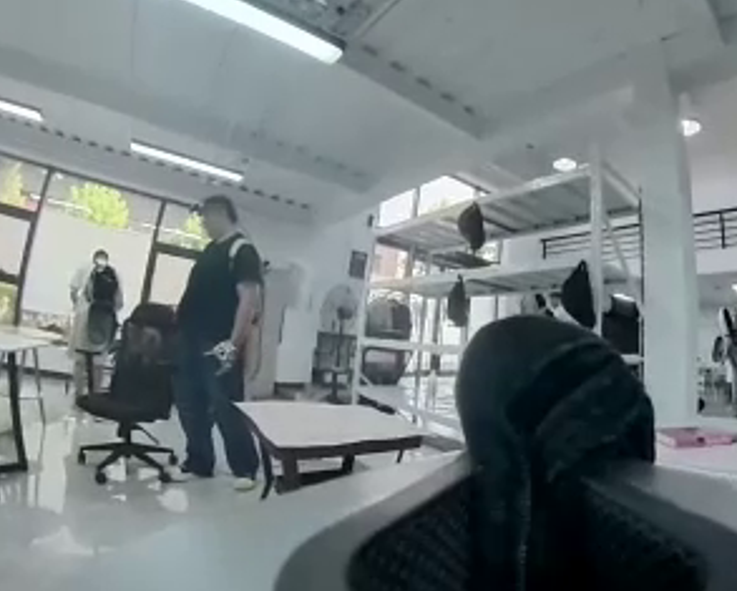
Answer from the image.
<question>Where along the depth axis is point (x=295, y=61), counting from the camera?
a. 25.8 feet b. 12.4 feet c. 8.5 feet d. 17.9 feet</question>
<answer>c</answer>
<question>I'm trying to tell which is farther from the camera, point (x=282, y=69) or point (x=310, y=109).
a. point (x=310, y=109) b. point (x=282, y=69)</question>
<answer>a</answer>
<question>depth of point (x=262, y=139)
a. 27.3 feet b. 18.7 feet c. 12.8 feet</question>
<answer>c</answer>
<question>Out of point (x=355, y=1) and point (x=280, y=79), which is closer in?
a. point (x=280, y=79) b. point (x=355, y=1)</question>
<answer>b</answer>
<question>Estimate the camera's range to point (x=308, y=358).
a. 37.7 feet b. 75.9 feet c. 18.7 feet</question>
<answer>c</answer>
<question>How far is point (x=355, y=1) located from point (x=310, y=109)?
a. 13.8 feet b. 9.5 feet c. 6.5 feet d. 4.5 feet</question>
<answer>d</answer>
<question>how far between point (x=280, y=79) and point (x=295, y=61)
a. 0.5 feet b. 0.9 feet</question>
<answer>b</answer>
